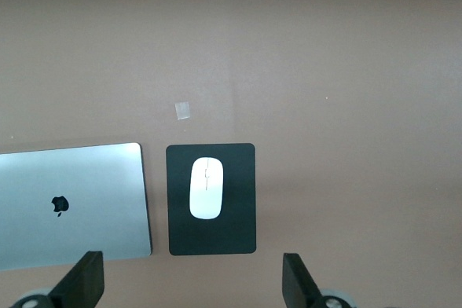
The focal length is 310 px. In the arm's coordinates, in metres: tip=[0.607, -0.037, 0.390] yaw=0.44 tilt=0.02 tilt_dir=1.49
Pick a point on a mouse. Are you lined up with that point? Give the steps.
Mouse: pixel (206, 185)
Where the gripper would land: (205, 164)
Error right in the picture ~ 0.000 m
Error up in the picture ~ -0.036 m
Picture right, in the arm's axes = (cos(yaw), sin(yaw)) = (cos(0.44), sin(0.44)) = (0.905, 0.426)
Picture up, in the arm's axes = (-sin(yaw), cos(yaw)) = (-0.426, 0.905)
Move = error right * picture right + error up * picture up = 0.000 * (0.905, 0.426) + (-0.036) * (-0.426, 0.905) = (0.015, -0.033) m
Goal = tip + move = (0.607, -0.037) + (0.015, -0.033) = (0.622, -0.070) m
Distance to move = sqrt(0.015**2 + (-0.033)**2) = 0.036 m
Lined up (within 0.02 m)? 0.036 >= 0.02, so no
